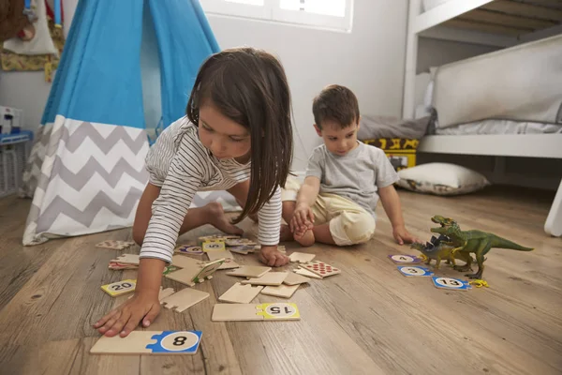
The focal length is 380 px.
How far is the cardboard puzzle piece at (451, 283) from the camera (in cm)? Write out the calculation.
Edge pixels: (432, 281), (471, 286)
Actual span ≈ 7.9 cm
Span in pixels = √((471 - 432)² + (286 - 281)²) = 39 px
Distance from the camera = focal length × actual span / span in pixels = 380 × 7.9 / 39 = 77.0 cm
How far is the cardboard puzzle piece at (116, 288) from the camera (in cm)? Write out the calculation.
Edge pixels: (101, 289), (136, 280)
Actual span ≈ 6.8 cm
Span in pixels = √((136 - 101)² + (289 - 280)²) = 36 px
Distance from the camera = focal length × actual span / span in pixels = 380 × 6.8 / 36 = 71.8 cm
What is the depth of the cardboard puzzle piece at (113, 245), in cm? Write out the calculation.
Edge pixels: (96, 244), (131, 245)
Actual span ≈ 9.2 cm
Span in pixels = √((131 - 96)² + (245 - 244)²) = 35 px
Distance from the camera = focal length × actual span / span in pixels = 380 × 9.2 / 35 = 99.9 cm
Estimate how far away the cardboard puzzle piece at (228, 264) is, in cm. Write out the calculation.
Edge pixels: (218, 267), (239, 265)
Actual span ≈ 4.9 cm
Span in pixels = √((239 - 218)² + (267 - 265)²) = 21 px
Distance from the camera = focal length × actual span / span in pixels = 380 × 4.9 / 21 = 88.7 cm
